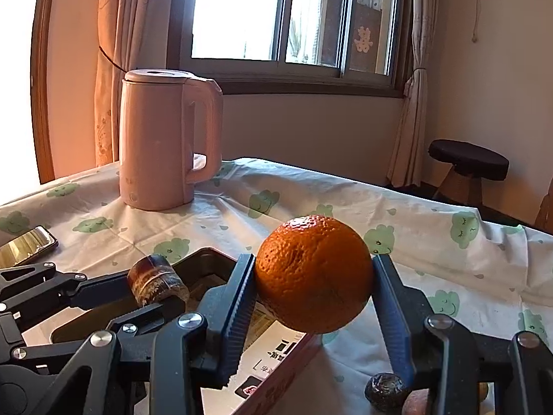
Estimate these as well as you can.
To slide the orange near (312,264) until it touches the pink kettle, which way, left or right, must the orange near (312,264) be pushed as seen in the image? Left
Would the lens need a shorter focus distance for the orange near (312,264) than for the pink kettle? Yes
After a horizontal mirror of the image, is the pink kettle found to the left or right of the orange near (312,264)? Right
Towing the orange near (312,264) and the pink kettle away from the lens together, is the pink kettle the trailing one? No
